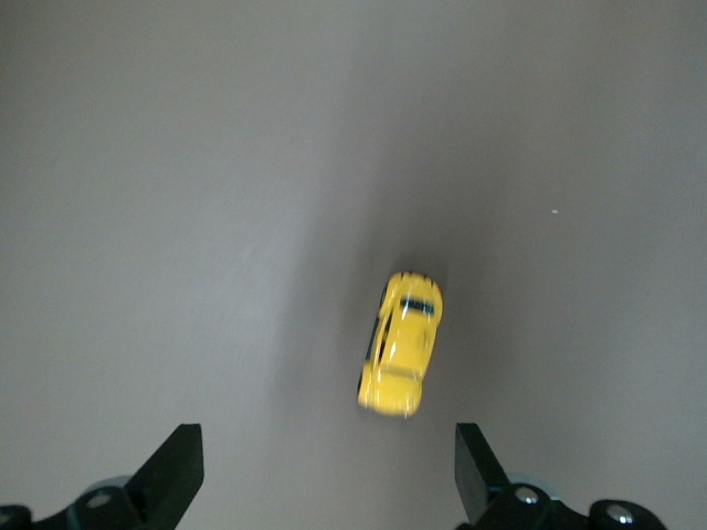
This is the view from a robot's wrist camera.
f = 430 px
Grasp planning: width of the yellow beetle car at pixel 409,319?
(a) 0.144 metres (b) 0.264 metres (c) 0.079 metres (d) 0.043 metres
(d) 0.043 metres
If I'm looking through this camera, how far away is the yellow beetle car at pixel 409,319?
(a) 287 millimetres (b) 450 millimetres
(a) 287 millimetres
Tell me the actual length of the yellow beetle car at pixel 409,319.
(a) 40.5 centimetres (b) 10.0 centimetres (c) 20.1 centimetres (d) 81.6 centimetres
(b) 10.0 centimetres
